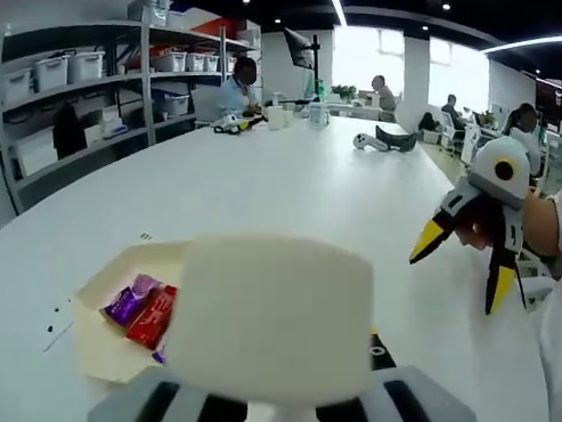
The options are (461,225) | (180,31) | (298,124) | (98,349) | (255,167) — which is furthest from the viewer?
(180,31)

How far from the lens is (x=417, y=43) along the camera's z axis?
12.500 ft

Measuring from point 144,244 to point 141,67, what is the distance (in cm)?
228.0

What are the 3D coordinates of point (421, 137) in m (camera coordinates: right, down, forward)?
(3.003, -1.564, 4.354)

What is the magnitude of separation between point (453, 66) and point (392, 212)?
19.551ft

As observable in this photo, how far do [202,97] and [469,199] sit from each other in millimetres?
2414

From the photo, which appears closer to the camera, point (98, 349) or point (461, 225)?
point (98, 349)

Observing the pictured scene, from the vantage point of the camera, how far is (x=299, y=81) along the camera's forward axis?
467.1 centimetres

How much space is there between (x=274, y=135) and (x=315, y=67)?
127.9 cm

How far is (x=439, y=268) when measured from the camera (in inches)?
10.94

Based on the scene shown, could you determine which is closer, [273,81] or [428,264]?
[428,264]

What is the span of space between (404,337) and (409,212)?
0.28 m

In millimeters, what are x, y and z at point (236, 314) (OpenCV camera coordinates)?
(-12, 29, 62)

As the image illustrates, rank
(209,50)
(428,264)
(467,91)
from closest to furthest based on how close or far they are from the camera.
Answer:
(428,264), (209,50), (467,91)

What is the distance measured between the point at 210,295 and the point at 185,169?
0.65 metres

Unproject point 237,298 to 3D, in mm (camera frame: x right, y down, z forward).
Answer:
(-12, 25, 64)

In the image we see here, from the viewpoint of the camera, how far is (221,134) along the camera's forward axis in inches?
43.29

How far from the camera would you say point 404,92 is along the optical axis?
4.44 m

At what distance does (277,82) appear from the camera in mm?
4785

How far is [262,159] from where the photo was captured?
70.5cm

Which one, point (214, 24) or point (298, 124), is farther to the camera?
point (214, 24)

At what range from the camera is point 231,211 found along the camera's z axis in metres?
0.43

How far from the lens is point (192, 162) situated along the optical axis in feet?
2.31
